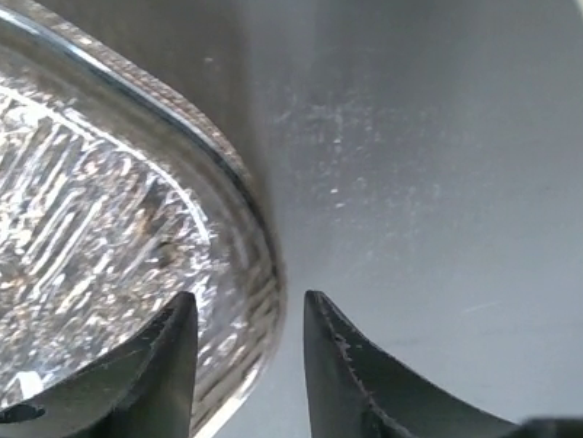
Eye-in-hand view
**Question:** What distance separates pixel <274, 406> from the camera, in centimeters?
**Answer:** 21 centimeters

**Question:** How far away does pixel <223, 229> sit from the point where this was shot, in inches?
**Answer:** 6 inches

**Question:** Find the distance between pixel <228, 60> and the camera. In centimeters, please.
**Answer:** 15 centimeters

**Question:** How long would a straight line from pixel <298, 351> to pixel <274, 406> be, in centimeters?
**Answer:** 3 centimeters

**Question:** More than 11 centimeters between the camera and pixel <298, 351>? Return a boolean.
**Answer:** true

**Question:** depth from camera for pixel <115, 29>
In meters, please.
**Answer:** 0.14 meters

